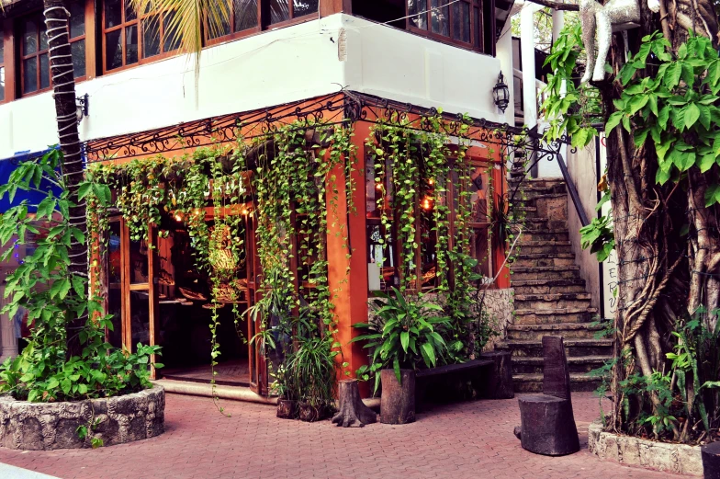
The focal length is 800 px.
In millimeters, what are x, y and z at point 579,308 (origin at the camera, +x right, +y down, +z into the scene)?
(3026, 948, 11000)

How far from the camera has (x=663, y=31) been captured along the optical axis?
6.33 meters

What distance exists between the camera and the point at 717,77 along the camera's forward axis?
5695 mm

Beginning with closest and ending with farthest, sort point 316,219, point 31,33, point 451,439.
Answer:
point 451,439
point 316,219
point 31,33

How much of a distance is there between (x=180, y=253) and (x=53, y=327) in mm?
4130

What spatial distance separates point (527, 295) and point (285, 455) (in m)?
5.36

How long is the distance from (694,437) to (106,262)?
8.05 m

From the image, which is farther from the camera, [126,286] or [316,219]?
[126,286]

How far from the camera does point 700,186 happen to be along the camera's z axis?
614 centimetres

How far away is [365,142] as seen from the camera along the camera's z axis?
8578 millimetres

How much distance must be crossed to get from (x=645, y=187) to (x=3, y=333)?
11308 millimetres

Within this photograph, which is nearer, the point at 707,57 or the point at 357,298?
the point at 707,57

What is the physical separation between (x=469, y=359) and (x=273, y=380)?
2353 mm

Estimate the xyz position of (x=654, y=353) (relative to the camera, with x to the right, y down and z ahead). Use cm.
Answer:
(234, 91, 637)

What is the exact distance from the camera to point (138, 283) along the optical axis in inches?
431

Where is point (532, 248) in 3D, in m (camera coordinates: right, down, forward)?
(2.63, 0.14, 12.21)

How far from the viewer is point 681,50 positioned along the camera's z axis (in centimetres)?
586

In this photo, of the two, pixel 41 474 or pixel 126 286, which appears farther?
pixel 126 286

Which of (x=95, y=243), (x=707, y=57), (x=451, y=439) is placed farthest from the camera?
(x=95, y=243)

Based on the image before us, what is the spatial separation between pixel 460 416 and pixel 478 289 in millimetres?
1973

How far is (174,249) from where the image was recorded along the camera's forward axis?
11539mm

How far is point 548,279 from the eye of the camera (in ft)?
37.7

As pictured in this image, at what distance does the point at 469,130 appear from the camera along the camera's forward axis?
10.5 metres
